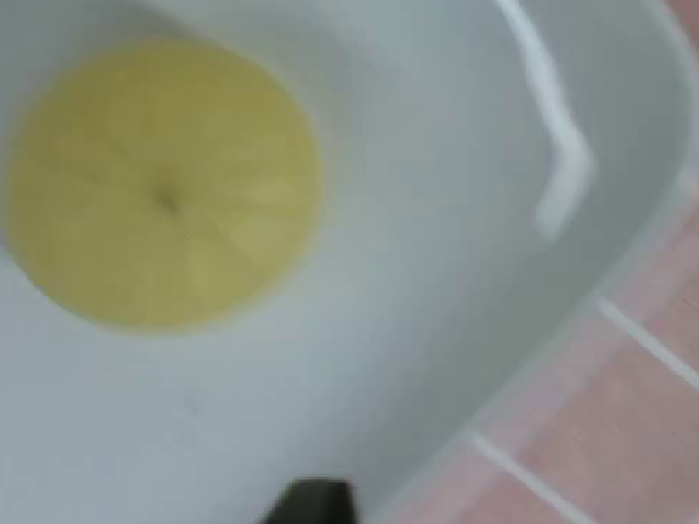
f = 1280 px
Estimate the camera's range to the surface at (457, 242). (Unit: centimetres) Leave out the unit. 25.5
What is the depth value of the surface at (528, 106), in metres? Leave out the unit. 0.247
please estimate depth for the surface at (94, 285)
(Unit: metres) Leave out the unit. 0.226
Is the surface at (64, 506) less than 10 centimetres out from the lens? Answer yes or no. no
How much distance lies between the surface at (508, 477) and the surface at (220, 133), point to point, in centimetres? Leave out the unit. 10.1
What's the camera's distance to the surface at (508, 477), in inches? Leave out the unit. 10.7
